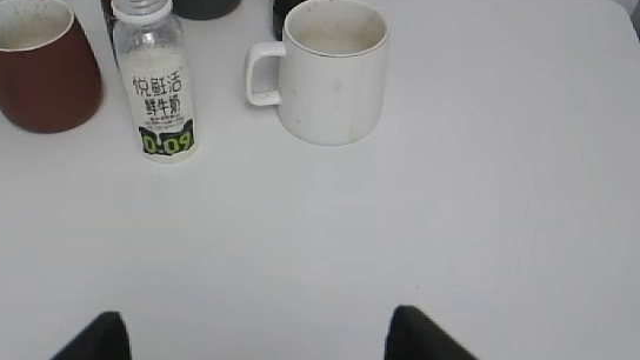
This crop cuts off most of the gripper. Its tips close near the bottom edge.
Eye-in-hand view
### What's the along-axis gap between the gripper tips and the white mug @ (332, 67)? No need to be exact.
Approximately 337 mm

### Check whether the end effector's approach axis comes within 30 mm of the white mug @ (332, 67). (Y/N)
N

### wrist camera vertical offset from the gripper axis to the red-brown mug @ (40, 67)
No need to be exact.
Up 7 mm

